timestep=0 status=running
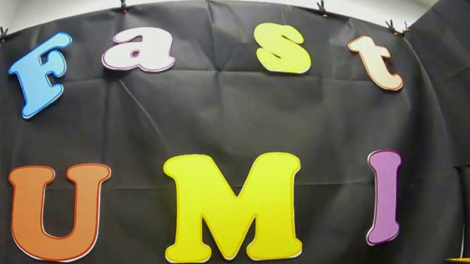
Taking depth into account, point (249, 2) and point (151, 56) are 0.599 m apart.
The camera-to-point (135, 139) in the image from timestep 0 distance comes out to 0.710 m.
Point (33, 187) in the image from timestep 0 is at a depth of 0.579 m.
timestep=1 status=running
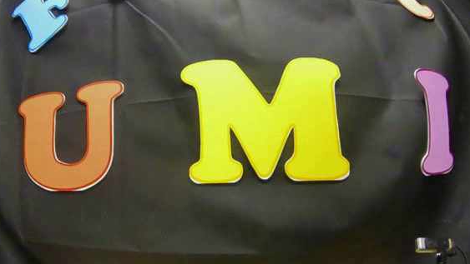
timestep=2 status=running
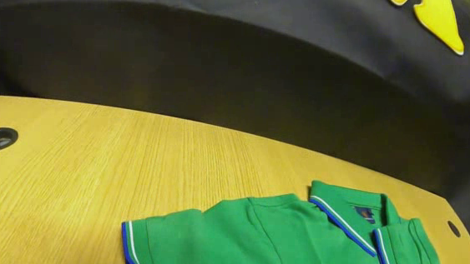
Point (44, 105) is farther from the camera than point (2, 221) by 0.180 m.
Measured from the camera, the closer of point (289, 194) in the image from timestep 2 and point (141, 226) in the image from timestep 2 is point (141, 226) in the image from timestep 2.
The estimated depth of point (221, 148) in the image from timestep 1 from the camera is 0.570 m.
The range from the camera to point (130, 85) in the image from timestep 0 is 0.799 m.
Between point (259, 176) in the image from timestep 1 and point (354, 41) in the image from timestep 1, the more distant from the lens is point (354, 41) in the image from timestep 1.
